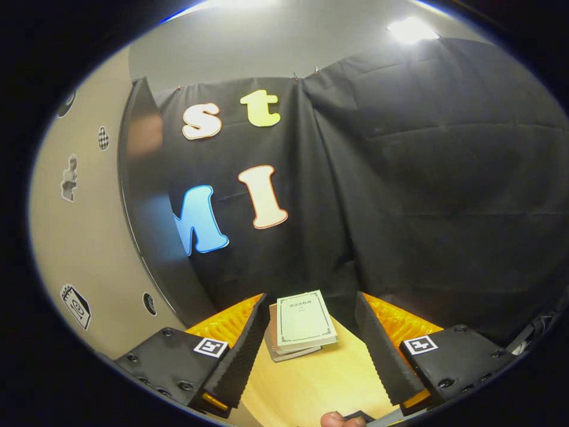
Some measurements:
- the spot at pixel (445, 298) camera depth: 18.9 inches
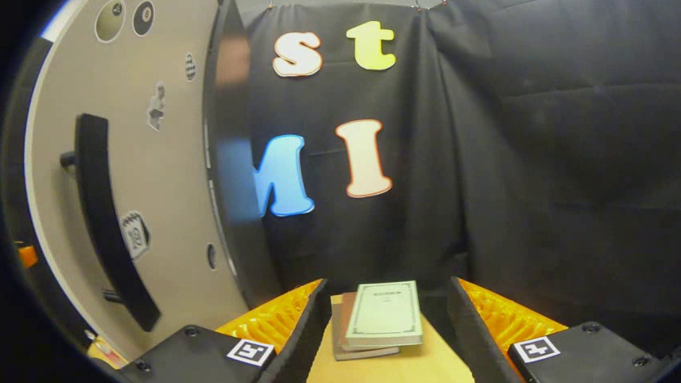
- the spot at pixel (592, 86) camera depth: 14.4 inches
